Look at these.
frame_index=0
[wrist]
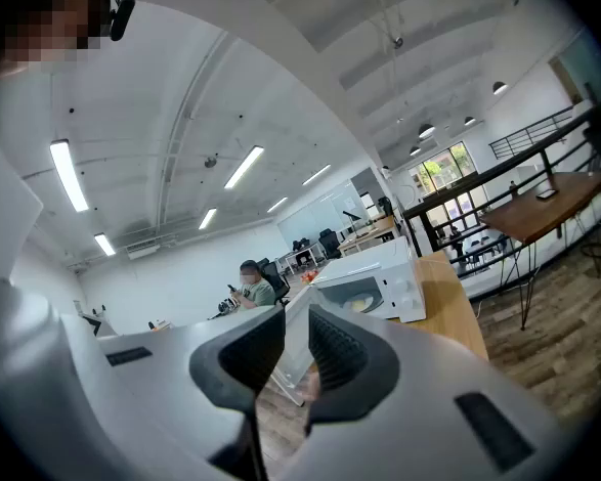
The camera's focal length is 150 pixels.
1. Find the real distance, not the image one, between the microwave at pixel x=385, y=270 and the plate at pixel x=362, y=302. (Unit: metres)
0.28 m.
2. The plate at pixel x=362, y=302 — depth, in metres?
0.69 m.
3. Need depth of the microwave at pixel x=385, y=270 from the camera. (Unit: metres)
0.49 m.
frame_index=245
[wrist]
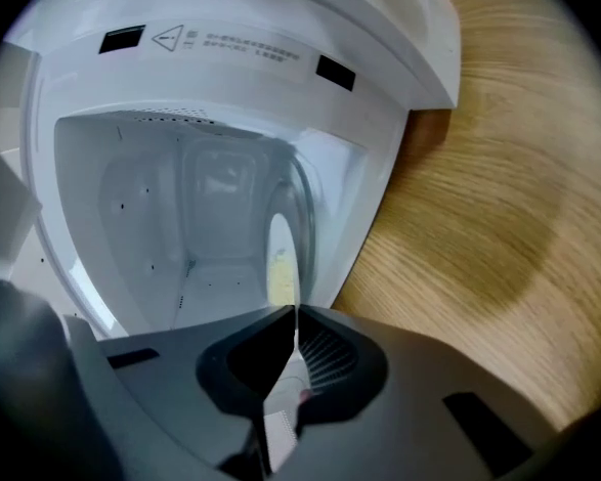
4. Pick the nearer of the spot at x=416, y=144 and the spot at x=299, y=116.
The spot at x=299, y=116.
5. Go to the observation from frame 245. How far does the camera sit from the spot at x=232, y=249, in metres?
0.37 m.
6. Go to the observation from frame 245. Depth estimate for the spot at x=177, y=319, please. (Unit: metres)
0.21 m.
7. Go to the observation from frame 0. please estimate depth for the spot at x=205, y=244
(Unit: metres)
4.82 m.
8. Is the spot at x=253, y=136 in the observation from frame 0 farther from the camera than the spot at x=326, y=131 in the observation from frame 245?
Yep.
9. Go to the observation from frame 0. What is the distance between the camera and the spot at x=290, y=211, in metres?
6.33 m.
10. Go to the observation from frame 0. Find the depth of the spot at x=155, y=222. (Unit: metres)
3.22 m.
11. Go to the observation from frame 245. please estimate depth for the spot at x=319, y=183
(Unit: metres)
0.13 m.
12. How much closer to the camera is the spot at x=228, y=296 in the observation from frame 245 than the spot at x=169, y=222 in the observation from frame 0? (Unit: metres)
3.73 m.
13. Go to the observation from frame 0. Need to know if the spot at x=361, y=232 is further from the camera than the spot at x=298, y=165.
Nope.
